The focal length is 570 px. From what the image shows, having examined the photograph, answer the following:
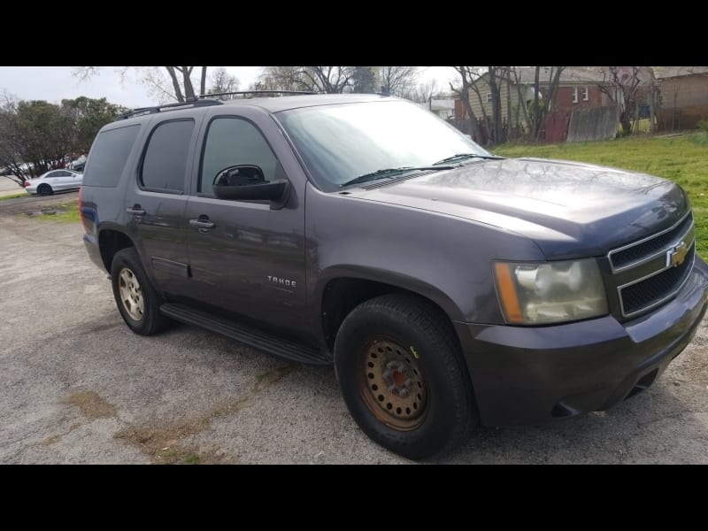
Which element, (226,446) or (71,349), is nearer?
(226,446)

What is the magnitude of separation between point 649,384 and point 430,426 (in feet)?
3.49

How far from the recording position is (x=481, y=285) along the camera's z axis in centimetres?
249

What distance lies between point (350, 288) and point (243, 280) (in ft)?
2.80

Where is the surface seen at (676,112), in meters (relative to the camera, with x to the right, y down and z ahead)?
(13.09, -6.19, 23.05)

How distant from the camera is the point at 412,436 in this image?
2912mm

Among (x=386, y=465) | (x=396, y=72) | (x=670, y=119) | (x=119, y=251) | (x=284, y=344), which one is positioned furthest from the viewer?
(x=396, y=72)

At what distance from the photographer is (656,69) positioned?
29578mm

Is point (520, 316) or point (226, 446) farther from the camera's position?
point (226, 446)

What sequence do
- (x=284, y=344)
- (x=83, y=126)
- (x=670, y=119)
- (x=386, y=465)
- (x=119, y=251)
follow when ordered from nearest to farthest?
(x=386, y=465)
(x=284, y=344)
(x=119, y=251)
(x=670, y=119)
(x=83, y=126)

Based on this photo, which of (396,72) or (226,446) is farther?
(396,72)

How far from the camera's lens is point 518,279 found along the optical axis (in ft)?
7.98

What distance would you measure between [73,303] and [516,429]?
217 inches

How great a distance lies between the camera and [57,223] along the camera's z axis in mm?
15484

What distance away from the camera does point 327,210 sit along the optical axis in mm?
3121

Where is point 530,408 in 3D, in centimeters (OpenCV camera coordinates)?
(79, 64, 253)

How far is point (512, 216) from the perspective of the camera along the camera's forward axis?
2.60m

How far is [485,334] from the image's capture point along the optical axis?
2.49 m

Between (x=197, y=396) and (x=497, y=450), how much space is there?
6.97 feet

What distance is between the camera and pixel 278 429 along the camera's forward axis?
3.43 metres

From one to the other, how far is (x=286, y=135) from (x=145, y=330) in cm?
264

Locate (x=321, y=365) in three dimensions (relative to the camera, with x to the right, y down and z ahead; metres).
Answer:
(-0.19, 0.60, 3.43)

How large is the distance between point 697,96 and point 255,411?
90.1 feet
